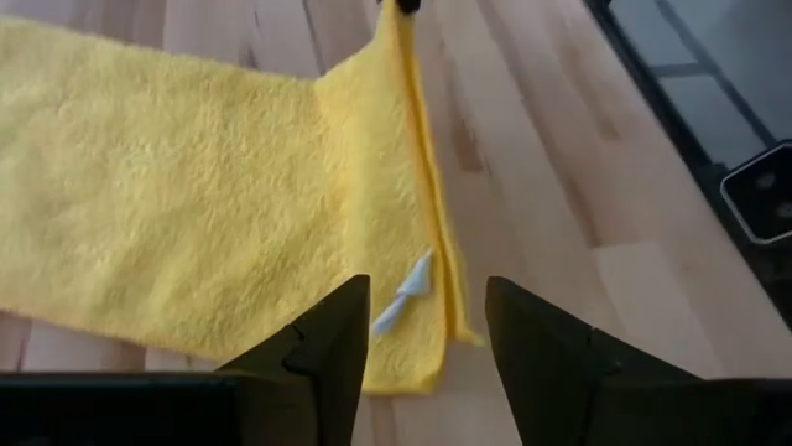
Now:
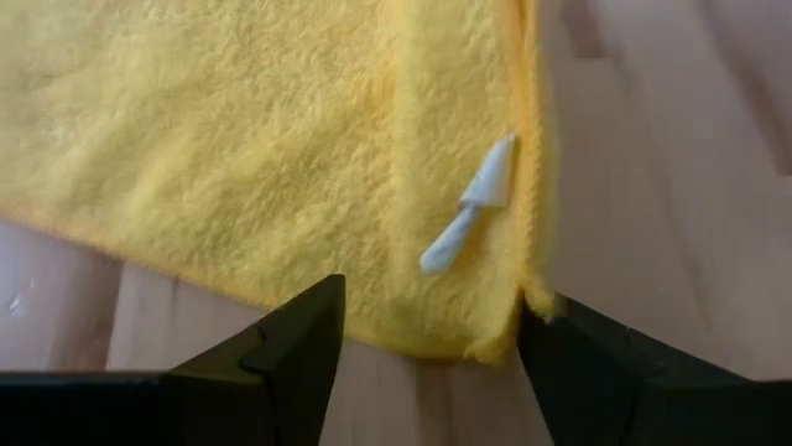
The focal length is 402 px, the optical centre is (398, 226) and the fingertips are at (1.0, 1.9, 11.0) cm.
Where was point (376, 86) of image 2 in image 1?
[328, 201]
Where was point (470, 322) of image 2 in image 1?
[404, 368]
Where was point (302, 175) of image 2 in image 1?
[280, 272]
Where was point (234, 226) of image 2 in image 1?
[234, 314]
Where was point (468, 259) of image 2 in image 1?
[401, 327]
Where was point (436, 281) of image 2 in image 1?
[379, 343]
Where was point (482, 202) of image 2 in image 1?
[411, 292]
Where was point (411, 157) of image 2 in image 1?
[361, 263]
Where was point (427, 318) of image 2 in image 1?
[373, 367]
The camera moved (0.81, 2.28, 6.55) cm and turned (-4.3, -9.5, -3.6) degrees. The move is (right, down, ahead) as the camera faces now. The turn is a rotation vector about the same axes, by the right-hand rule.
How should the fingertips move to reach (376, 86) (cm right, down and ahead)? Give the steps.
Match in image 1: (328, 201)
Lens distortion: small
With the camera's turn undone = (328, 201) rotated by (4.3, 9.5, 3.6) degrees = (398, 169)
Parallax in y = 169 - 86 = 83 px
Pixels from centre = 169 - 226 = -57 px
Depth = (focal length * move down - pixels from centre * move ahead) / parallax = (402 * 2.28 - (-57) * 6.55) / 83 = (916.56 - (-373.35)) / 83 = 1289.91 / 83 = 15.5 cm
Right of the camera = (x - centre x) * depth / focal length = (376 - 398) * 15.5 / 402 = -0.8 cm
Down from the camera = (y - centre y) * depth / focal length = (86 - 226) * 15.5 / 402 = -5.4 cm
From the fingertips = (right, down, depth) - fingertips = (-0.8, -5.4, 15.5) - (1.0, 1.9, 11.0) = (-1.8, -7.3, 4.5) cm
Between the fingers? no
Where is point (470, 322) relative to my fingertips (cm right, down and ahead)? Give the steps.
Match in image 1: (404, 368)
Lens distortion: small
With the camera's turn undone = (404, 368) rotated by (4.3, 9.5, 3.6) degrees = (463, 339)
Parallax in y = 339 - 322 = 17 px
Pixels from centre = 339 - 226 = 113 px
Depth = (focal length * move down - pixels from centre * move ahead) / parallax = (402 * 2.28 - 113 * 6.55) / 17 = (916.56 - 740.15) / 17 = 176.41 / 17 = 10.4 cm
Right of the camera = (x - centre x) * depth / focal length = (470 - 398) * 10.4 / 402 = 1.9 cm
Down from the camera = (y - centre y) * depth / focal length = (322 - 226) * 10.4 / 402 = 2.5 cm
From the fingertips = (right, down, depth) - fingertips = (1.9, 2.5, 10.4) - (1.0, 1.9, 11.0) = (0.9, 0.6, -0.6) cm
Between the fingers? yes
